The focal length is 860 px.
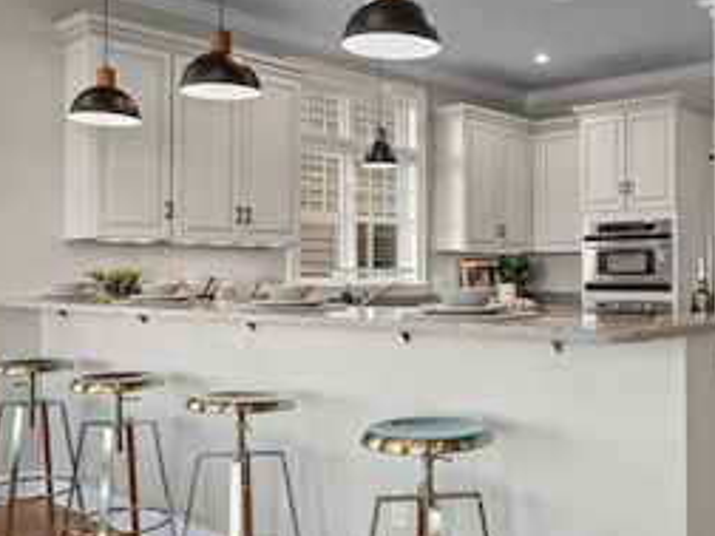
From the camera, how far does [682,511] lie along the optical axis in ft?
6.92

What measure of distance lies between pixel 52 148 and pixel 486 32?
298cm

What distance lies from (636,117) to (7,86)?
413 centimetres

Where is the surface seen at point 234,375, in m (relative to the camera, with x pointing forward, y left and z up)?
(3.64, 0.49, -0.45)

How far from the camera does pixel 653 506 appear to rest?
2.17 metres

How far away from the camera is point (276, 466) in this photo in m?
3.37

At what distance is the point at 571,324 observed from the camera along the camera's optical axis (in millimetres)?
2190

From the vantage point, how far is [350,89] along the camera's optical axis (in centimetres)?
667

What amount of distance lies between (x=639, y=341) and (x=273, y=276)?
409 cm

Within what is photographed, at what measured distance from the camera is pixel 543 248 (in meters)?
7.52

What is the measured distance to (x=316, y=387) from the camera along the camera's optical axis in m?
3.20

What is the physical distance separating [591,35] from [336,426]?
4.09 m

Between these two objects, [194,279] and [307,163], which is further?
[307,163]

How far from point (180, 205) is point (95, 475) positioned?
1583mm

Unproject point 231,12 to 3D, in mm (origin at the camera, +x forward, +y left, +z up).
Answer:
(5798, 796, 1677)

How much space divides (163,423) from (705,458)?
2.66m

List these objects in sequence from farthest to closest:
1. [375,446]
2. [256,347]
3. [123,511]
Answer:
[123,511] > [256,347] > [375,446]

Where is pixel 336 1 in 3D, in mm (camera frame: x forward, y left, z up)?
(5532, 107, 1696)

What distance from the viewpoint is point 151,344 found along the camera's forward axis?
4164 mm

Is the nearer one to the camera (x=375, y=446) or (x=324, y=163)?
(x=375, y=446)

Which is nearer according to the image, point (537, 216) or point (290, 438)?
point (290, 438)

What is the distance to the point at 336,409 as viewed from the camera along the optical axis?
3108 mm

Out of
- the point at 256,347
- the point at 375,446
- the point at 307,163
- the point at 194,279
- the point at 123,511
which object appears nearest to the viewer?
the point at 375,446
